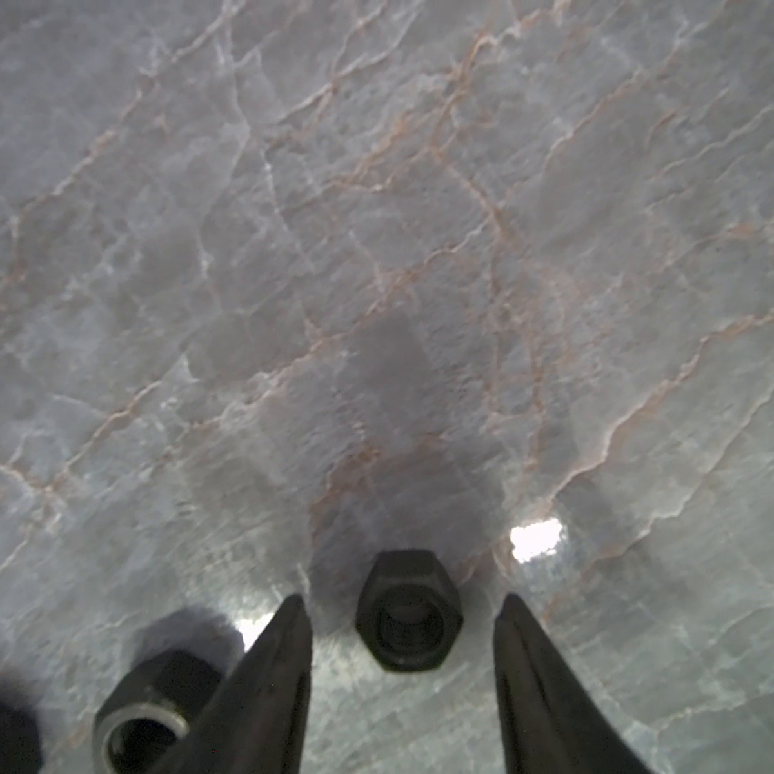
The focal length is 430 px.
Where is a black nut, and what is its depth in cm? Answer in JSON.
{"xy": [411, 619], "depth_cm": 9.3}
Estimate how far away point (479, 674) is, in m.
0.103
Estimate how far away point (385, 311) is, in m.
0.093
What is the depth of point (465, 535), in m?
0.099
